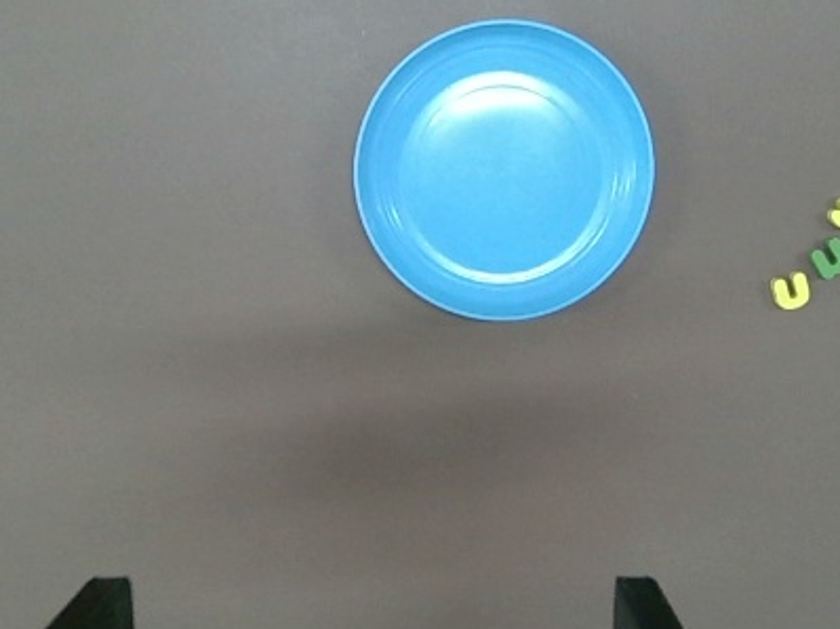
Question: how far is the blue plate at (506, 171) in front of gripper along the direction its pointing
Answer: 40.2 cm

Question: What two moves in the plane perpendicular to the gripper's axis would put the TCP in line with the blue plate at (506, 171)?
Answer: right 6.3 cm / up 10.6 cm

